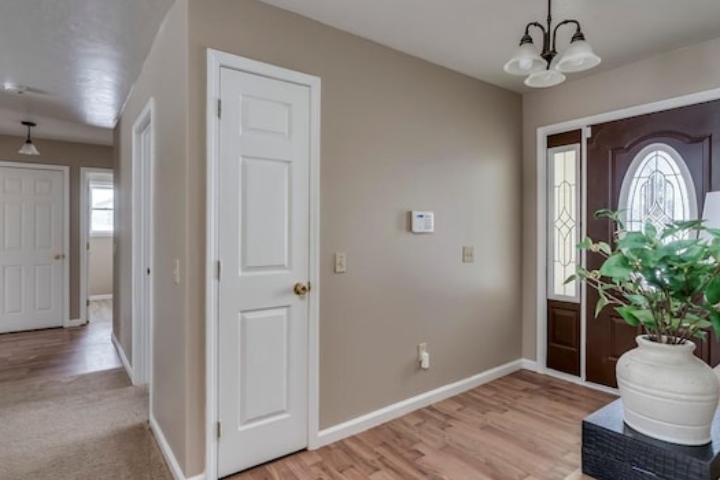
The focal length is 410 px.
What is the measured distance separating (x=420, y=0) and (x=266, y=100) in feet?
3.23

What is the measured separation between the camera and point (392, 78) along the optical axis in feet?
9.07

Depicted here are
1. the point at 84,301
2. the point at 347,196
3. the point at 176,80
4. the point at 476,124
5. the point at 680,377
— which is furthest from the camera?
the point at 84,301

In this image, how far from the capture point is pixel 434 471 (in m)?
2.17

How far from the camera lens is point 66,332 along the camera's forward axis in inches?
199

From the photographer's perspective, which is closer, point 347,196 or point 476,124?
point 347,196

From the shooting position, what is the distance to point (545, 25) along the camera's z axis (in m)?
2.48

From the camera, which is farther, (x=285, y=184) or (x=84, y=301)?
(x=84, y=301)

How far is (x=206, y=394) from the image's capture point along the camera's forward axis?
78.0 inches

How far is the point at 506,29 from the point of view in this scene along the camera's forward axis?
8.28 feet

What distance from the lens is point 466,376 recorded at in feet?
10.8

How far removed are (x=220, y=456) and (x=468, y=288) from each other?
2.13 m

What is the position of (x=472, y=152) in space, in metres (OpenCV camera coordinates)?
(0.90, -0.70, 3.31)

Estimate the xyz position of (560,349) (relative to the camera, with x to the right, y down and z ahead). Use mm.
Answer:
(1706, 931, 3527)

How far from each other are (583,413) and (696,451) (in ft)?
7.47

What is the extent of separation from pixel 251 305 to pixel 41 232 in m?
4.76

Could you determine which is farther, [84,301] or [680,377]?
[84,301]

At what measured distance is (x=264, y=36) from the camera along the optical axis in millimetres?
2161

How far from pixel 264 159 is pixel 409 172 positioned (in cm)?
111

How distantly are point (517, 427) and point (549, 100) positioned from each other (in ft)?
8.70

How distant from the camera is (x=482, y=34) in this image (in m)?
2.60

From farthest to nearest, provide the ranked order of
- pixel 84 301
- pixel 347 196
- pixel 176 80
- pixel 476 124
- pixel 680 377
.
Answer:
pixel 84 301
pixel 476 124
pixel 347 196
pixel 176 80
pixel 680 377

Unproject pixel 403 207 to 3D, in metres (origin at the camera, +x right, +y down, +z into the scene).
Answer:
(0.30, -0.22, 2.83)
